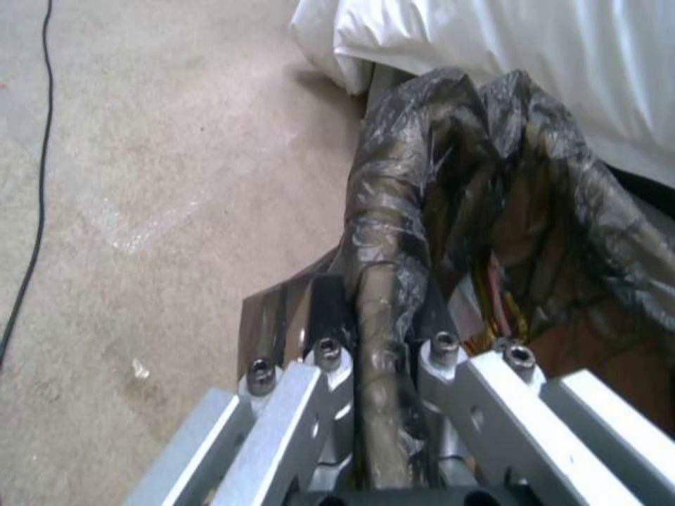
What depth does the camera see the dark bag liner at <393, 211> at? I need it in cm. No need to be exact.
Looks like 13 centimeters.

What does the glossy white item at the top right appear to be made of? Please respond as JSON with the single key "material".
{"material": "plastic"}

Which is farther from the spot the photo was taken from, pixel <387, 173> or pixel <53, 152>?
Pixel <53, 152> is the more distant one.

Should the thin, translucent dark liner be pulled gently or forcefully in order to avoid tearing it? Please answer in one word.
Gently

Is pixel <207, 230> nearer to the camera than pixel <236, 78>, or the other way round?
Pixel <207, 230> is nearer the lens.

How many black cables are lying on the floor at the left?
One cable

